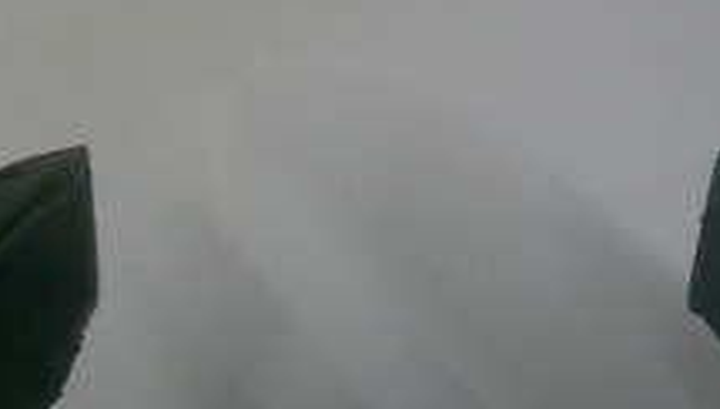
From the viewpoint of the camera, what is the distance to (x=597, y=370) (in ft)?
0.47

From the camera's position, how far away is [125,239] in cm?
16.1

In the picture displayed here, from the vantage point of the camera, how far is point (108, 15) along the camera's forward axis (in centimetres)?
20.1

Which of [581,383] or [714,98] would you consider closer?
[581,383]

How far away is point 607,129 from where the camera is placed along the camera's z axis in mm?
176

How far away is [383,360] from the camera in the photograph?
146 millimetres

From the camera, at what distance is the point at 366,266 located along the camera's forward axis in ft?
0.52

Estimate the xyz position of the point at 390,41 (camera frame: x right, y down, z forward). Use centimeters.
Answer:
(0.8, -4.4, 19.3)

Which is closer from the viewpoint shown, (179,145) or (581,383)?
(581,383)

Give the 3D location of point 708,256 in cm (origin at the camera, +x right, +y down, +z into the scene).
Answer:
(4.3, 0.6, 9.3)

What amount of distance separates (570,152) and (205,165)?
3.38 inches

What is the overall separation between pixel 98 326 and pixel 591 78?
13.1cm

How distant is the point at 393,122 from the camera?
178 mm

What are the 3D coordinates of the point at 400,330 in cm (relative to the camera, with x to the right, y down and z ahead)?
(0.8, 2.5, 15.0)

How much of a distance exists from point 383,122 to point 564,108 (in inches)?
1.74

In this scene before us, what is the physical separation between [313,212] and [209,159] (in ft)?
0.10

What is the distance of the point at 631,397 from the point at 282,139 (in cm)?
9.3

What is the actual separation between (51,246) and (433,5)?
14.7 centimetres

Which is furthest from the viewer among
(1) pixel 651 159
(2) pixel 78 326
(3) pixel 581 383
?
(1) pixel 651 159

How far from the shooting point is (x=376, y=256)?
15.9cm

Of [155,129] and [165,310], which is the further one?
[155,129]

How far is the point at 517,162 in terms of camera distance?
171mm

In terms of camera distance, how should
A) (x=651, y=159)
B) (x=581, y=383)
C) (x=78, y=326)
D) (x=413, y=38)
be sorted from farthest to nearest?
(x=413, y=38), (x=651, y=159), (x=581, y=383), (x=78, y=326)
